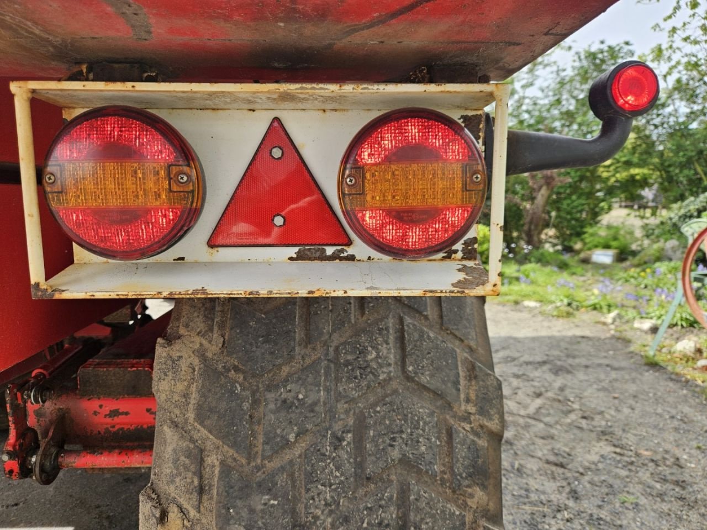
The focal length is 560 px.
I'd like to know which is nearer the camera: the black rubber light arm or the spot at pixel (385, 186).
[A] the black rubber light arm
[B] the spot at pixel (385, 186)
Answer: B
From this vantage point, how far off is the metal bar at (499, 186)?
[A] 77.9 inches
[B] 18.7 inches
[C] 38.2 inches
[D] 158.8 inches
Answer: B
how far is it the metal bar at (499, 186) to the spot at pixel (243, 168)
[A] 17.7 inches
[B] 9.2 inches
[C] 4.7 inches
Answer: B
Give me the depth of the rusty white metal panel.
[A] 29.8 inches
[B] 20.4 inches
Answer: B
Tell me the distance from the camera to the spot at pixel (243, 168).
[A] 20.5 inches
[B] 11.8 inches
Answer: A
